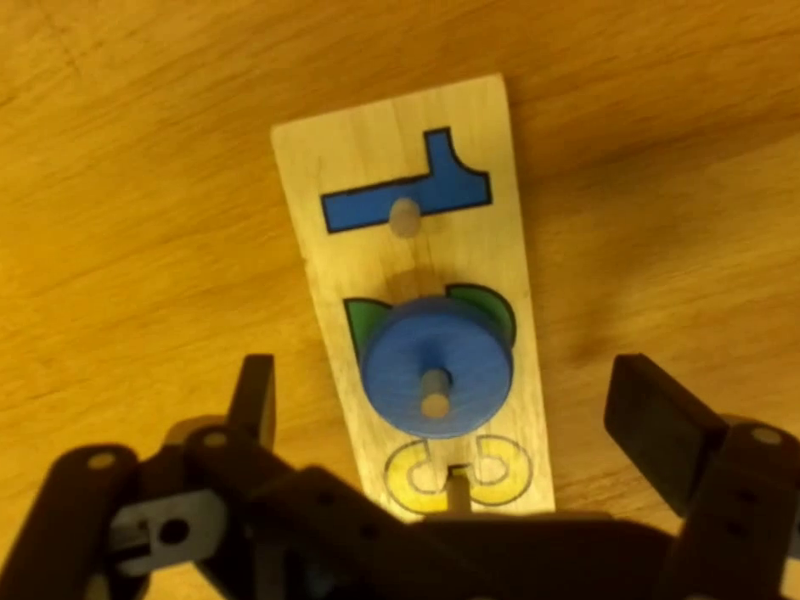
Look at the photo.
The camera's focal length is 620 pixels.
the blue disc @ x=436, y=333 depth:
15.8 cm
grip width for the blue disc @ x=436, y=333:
3.9 cm
